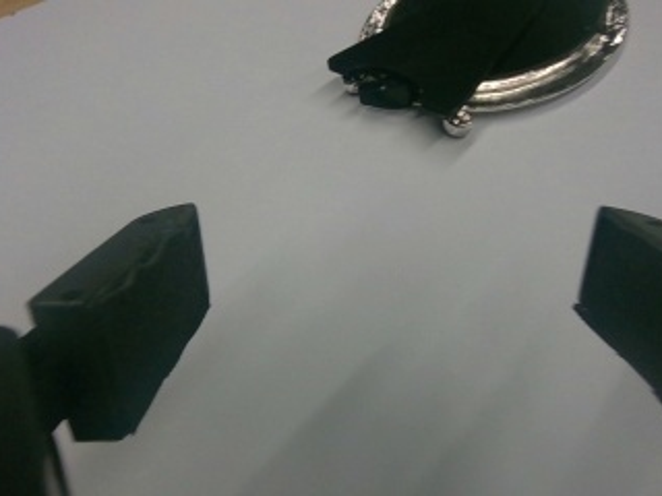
### What's the camera's distance to the spot at [483, 232]?
a: 125cm b: 16cm c: 63cm d: 32cm
b

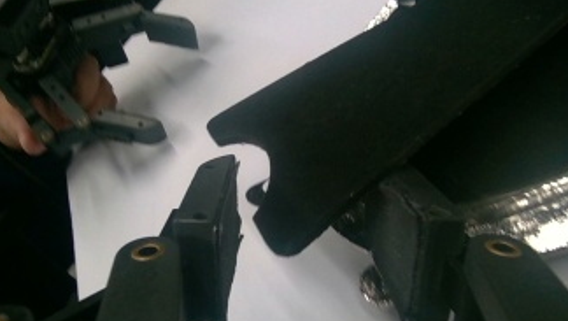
### What's the camera's distance to the spot at [537, 125]?
a: 23cm b: 11cm
b

